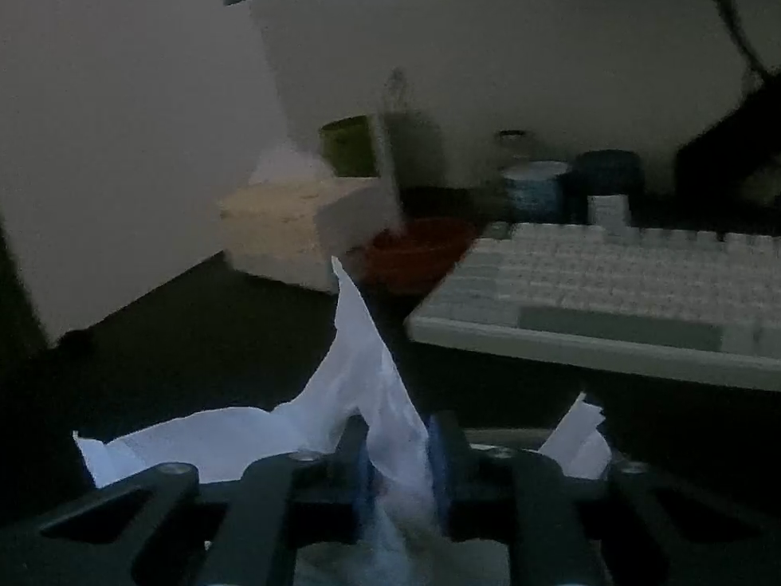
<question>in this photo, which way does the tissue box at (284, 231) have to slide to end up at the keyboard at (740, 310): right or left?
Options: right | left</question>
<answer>right</answer>
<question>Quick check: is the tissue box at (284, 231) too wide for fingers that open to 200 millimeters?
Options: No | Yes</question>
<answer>No</answer>
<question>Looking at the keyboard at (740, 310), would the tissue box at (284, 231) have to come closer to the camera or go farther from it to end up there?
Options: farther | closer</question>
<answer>closer</answer>
